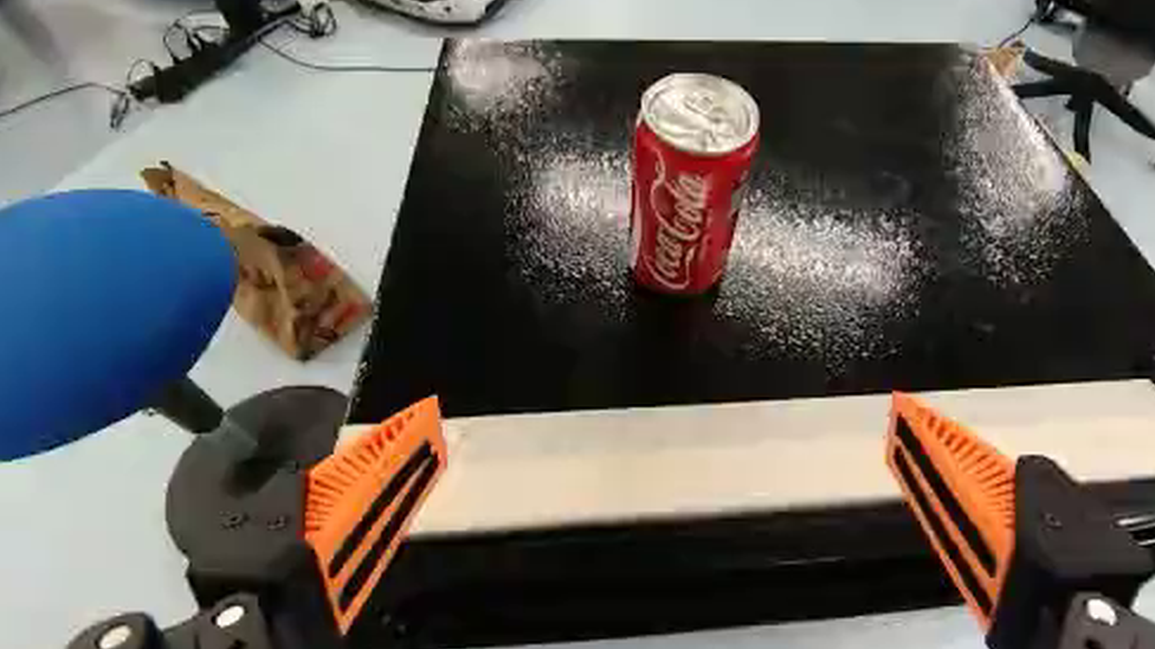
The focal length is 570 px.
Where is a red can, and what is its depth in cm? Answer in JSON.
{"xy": [689, 193], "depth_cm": 25.6}
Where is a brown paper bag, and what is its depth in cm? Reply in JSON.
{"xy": [280, 268], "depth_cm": 97.6}
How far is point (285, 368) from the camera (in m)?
1.136
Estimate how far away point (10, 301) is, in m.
0.507
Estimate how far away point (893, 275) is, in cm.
34.1
